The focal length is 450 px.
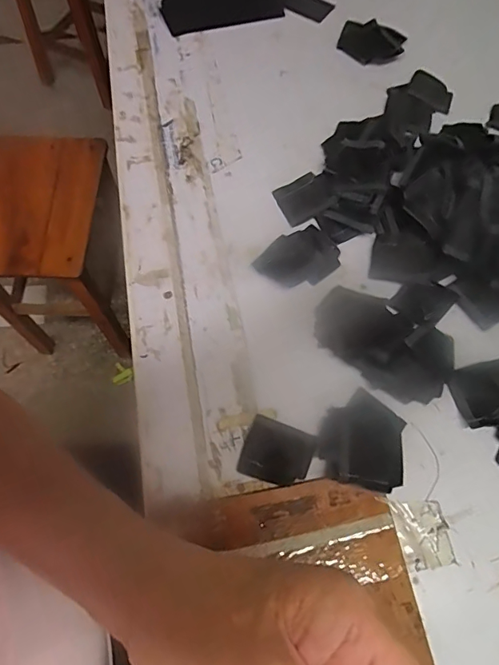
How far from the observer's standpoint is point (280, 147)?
1.600 feet

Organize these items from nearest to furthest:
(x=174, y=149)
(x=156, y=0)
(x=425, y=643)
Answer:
(x=425, y=643)
(x=174, y=149)
(x=156, y=0)

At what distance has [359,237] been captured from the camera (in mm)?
444

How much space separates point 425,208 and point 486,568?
29.9 cm

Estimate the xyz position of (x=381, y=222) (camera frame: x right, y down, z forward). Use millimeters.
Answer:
(129, -107, 440)

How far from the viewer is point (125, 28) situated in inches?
22.77

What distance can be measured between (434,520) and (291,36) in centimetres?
58.2

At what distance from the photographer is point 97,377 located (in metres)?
1.194

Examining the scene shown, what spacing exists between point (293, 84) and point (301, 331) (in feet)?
1.058

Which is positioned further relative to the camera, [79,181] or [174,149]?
[79,181]

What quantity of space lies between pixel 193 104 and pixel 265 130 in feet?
0.310

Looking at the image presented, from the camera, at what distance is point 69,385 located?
3.915 ft

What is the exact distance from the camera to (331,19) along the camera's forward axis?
590 millimetres

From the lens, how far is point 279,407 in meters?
0.377

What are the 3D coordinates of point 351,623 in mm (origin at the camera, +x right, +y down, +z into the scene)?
(33, 95, 147)

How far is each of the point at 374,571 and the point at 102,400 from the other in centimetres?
96.8

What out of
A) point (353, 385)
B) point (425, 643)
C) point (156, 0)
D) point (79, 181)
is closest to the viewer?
point (425, 643)

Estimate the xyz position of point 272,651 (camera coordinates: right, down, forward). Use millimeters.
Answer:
(7, 95, 134)

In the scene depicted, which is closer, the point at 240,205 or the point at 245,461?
the point at 245,461

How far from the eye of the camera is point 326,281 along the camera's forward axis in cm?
43.0

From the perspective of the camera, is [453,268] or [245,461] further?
[453,268]

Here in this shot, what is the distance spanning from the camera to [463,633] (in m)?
0.319

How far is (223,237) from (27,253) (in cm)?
51.1
